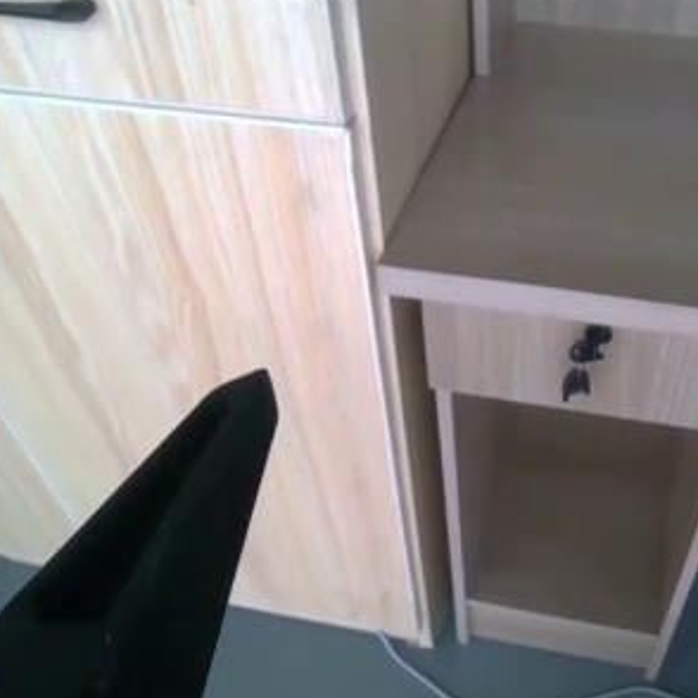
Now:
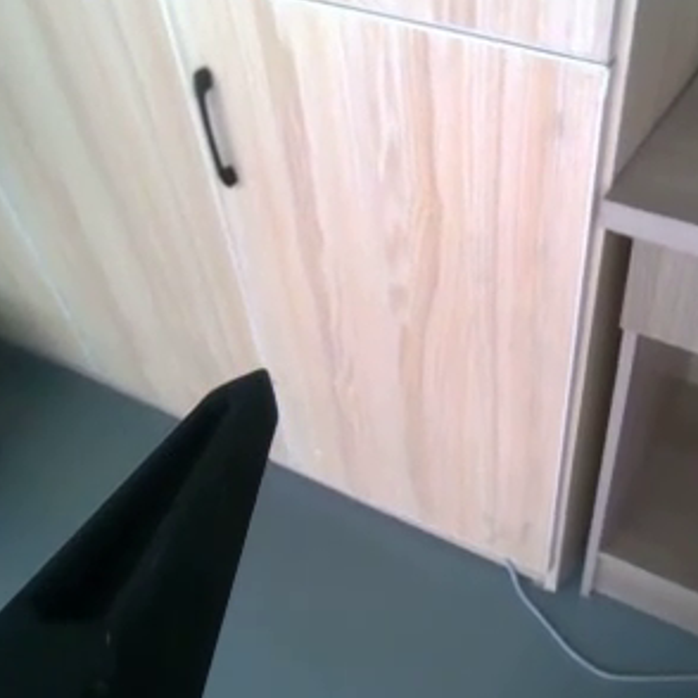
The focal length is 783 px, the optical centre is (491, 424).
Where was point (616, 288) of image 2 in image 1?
[415, 350]
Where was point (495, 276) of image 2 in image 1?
[282, 359]
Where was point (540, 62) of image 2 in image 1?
[269, 131]
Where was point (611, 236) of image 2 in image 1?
[397, 301]
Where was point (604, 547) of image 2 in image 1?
[471, 595]
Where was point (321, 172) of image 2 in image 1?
[53, 277]
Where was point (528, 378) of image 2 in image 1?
[347, 454]
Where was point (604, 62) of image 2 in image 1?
[340, 123]
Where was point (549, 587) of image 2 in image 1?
[425, 644]
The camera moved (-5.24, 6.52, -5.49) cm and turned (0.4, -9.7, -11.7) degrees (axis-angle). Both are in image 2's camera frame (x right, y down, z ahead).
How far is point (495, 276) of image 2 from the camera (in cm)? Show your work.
Same point in image 1: (282, 359)
Lens distortion: small
Corrected for the turn = (282, 359) rotated by (-0.4, 9.7, 11.7) degrees = (435, 340)
Shift in y = 340 - 276 = 64 px
Pixels from centre = 340 - 424 = -84 px
Depth = (focal length * move down - pixels from centre * move ahead) / shift = (783 * 6.52 - (-84) * (-5.49)) / 64 = (5105.16 - 461.16) / 64 = 4644 / 64 = 72.6 cm
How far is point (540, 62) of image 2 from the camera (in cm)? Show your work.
Same point in image 1: (269, 131)
Lens distortion: small
Corrected for the turn = (269, 131) rotated by (-0.4, 9.7, 11.7) degrees = (467, 120)
Shift in x = 467 - 540 = -73 px
Pixels from centre = 467 - 491 = -24 px
Depth = (focal length * move right - pixels from centre * move ahead) / shift = (783 * (-5.24) - (-24) * (-5.49)) / (-73) = (-4102.92 - 131.76) / (-73) = -4234.68 / (-73) = 58.0 cm
